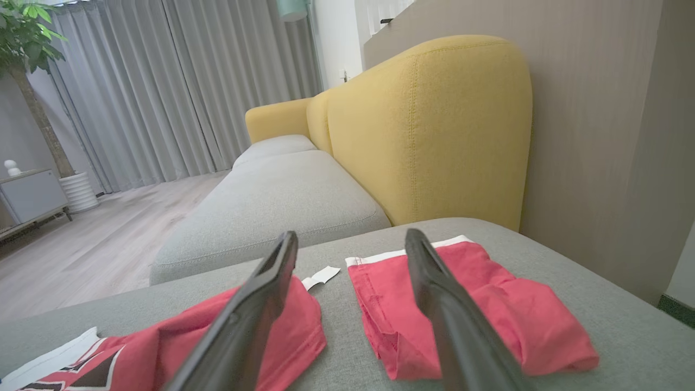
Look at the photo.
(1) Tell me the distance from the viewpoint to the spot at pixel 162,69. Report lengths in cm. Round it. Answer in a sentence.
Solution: The depth is 291 cm.
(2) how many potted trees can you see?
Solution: just one
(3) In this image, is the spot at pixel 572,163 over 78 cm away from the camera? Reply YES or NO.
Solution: NO
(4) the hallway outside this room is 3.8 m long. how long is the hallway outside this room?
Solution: 3.8 m
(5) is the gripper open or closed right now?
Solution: it's open
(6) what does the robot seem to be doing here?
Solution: it looks like it's about to pick up or fold the red cloth items on the sofa.
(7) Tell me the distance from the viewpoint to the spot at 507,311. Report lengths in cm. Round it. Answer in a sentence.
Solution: The spot at 507,311 sits about 20 cm away.
